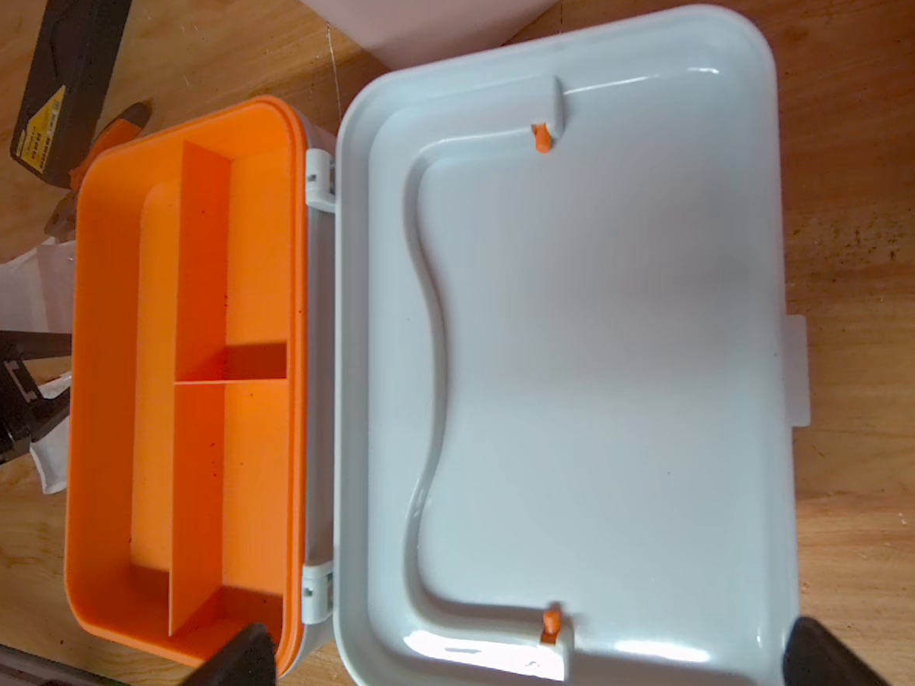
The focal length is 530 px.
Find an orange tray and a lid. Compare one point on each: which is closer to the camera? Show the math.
Orange tray: pixel (191, 252), depth ~ 25.1 cm
Lid: pixel (566, 340), depth ~ 19.9 cm
Comparison: 19.9 < 25.1
Answer: lid
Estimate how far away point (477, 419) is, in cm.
20.8
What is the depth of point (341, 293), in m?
0.208
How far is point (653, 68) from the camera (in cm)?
18.9
